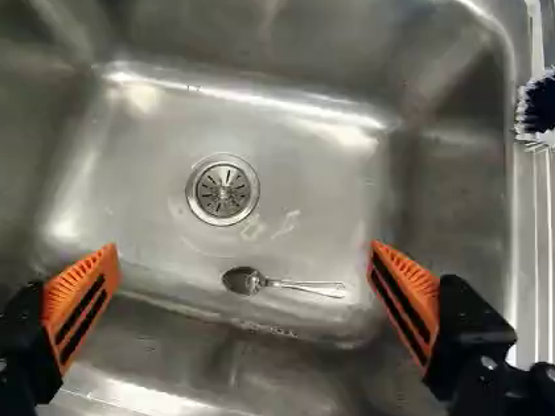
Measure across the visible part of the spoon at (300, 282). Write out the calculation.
Real span ≈ 16.5 cm
Edge pixels: (222, 280), (344, 284)
Span in pixels = √((344 - 222)² + (284 - 280)²) = 122 px
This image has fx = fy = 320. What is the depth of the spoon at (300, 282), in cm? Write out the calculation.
Depth = focal length × real span / span in pixels = 320 × 16.5 / 122 = 43.3 cm
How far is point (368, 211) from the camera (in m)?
0.448
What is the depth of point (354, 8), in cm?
35.2
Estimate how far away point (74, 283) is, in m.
0.140
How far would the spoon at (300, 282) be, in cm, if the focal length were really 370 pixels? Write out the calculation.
Depth = focal length × real span / span in pixels = 370 × 16.5 / 122 = 50.0 cm
